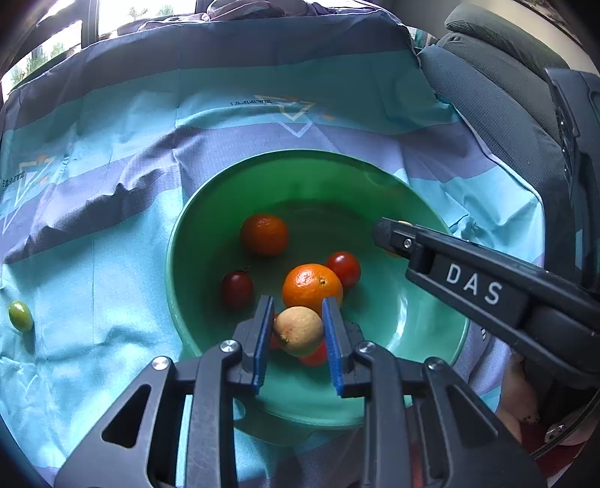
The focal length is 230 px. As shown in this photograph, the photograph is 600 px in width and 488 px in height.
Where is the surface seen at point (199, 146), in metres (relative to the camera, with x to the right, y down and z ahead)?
(-0.144, -0.141, 0.283)

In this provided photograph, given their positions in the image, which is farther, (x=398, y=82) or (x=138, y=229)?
(x=398, y=82)

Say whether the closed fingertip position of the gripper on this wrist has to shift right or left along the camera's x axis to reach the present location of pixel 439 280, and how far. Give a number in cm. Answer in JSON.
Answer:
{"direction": "right", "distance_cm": 4.1}

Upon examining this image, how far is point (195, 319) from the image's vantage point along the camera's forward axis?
0.366 ft

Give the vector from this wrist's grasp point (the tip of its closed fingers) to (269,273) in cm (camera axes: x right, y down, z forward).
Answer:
(-2.6, -1.1, 6.5)

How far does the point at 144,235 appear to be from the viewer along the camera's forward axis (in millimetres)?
189

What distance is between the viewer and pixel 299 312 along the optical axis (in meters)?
0.117

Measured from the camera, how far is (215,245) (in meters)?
0.167

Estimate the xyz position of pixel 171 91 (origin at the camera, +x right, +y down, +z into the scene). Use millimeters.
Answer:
(-270, -323, 345)

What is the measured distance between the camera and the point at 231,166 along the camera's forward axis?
0.161 metres

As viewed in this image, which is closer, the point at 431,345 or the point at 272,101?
the point at 431,345

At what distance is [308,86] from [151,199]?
0.453 m

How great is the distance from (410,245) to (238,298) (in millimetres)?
124

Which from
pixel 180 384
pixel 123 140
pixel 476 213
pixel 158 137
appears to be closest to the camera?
pixel 180 384

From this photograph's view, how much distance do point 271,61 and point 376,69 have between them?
262 millimetres

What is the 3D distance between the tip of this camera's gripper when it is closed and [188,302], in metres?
0.064

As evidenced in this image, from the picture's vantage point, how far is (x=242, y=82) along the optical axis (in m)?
0.412

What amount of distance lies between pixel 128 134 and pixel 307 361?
1.431 ft

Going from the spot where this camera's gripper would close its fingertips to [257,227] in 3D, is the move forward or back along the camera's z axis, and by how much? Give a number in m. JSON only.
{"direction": "forward", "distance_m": 0.051}

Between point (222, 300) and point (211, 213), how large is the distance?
2.55 inches

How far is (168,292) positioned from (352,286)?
142 millimetres

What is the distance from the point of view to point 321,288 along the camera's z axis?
155 millimetres

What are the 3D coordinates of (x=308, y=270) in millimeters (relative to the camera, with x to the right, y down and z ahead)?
(5, 18, 163)

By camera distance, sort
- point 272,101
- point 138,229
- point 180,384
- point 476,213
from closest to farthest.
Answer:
1. point 180,384
2. point 138,229
3. point 476,213
4. point 272,101

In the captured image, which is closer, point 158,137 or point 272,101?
point 158,137

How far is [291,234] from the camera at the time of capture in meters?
0.218

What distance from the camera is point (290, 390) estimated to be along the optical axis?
0.451 ft
